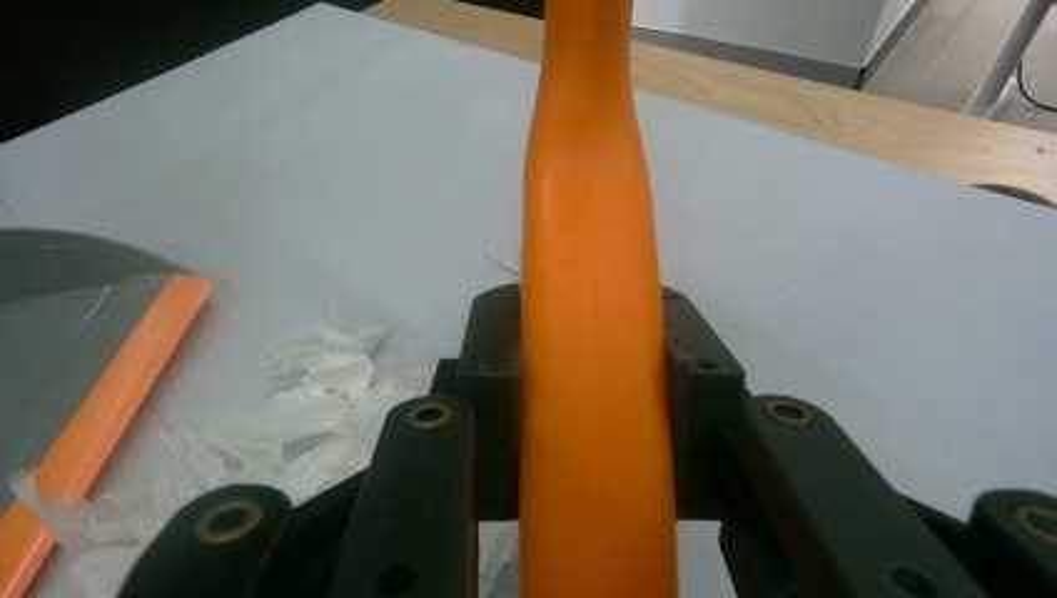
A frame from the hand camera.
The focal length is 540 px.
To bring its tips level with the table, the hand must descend 8.3 cm.
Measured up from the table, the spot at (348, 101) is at 0.0 cm.
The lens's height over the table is 17.2 cm.
